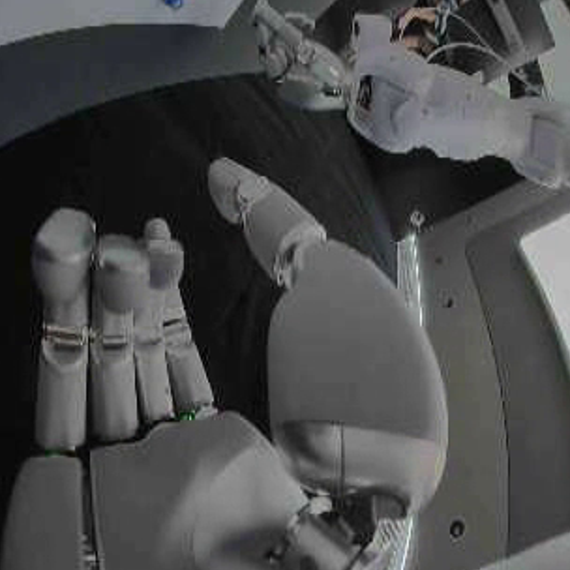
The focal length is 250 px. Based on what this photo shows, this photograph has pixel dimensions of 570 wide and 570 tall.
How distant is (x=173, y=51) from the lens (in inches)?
11.28

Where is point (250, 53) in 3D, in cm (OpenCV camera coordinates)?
(-6.0, -45.3, 51.4)

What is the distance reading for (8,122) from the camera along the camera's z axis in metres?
0.12

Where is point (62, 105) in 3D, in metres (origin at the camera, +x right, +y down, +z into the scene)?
(-0.246, -0.170, 0.182)

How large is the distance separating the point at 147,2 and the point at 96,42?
0.06 meters

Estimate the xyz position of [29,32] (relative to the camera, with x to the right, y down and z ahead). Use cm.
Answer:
(-18.4, -16.0, 8.3)

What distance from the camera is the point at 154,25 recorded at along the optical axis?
0.680ft

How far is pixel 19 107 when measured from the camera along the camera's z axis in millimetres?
126

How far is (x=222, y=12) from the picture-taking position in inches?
11.12

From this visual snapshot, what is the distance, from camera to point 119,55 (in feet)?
0.66

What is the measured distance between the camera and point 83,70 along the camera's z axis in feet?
0.56

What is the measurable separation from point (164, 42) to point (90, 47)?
12.2 centimetres

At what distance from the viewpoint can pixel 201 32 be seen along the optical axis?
299 mm

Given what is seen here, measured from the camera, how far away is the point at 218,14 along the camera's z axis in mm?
280

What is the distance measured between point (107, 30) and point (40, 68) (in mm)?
77
